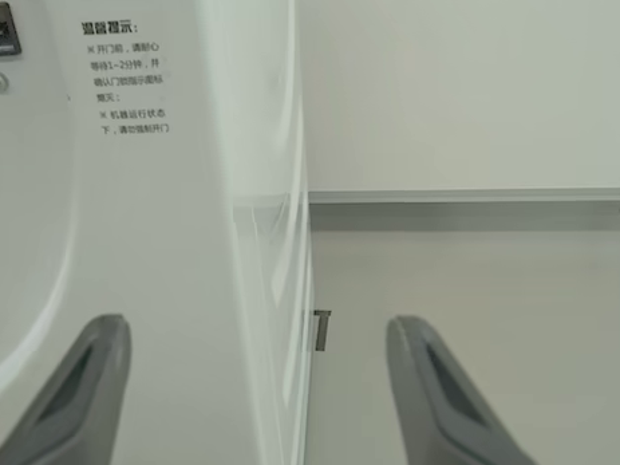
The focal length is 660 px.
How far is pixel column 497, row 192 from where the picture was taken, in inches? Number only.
37
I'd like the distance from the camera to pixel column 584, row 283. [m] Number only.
0.89
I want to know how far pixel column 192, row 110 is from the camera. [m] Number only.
0.27
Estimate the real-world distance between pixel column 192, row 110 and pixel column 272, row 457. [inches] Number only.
9
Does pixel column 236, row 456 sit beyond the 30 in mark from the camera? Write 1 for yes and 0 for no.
0
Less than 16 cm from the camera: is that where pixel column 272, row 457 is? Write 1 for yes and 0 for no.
0
